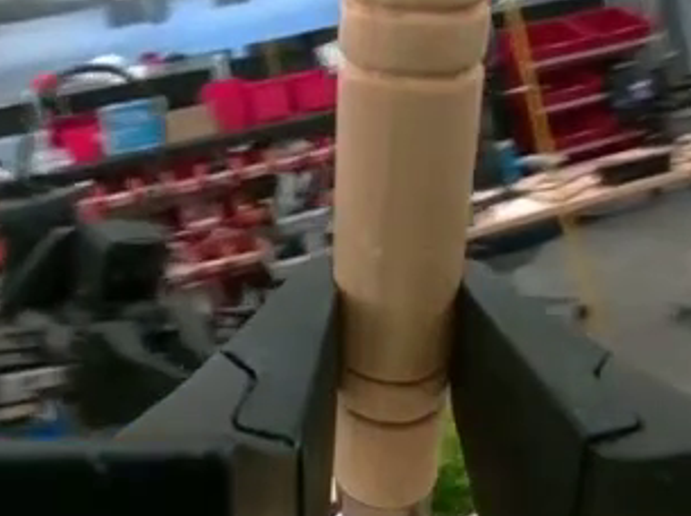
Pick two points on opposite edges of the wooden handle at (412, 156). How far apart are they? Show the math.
Actual span ≈ 1.6 cm
Edges: (336, 151), (474, 160)
Span in the image = √((474 - 336)² + (160 - 151)²) = 138 px
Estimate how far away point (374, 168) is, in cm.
8.3
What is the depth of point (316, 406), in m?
0.067
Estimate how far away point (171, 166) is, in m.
2.222
